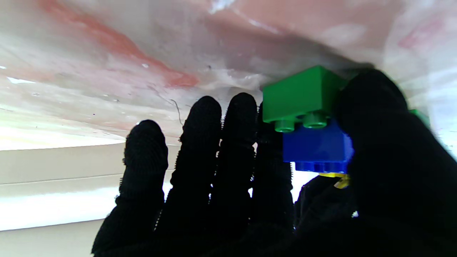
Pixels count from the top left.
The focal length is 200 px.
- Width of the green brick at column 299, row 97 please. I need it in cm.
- Approximately 3.2 centimeters.
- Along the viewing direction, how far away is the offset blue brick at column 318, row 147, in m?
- Roughly 0.093 meters from the viewpoint.
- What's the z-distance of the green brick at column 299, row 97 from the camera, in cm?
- It's roughly 8.5 centimeters from the lens.
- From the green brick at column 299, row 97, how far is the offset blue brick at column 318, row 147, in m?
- approx 0.027 meters
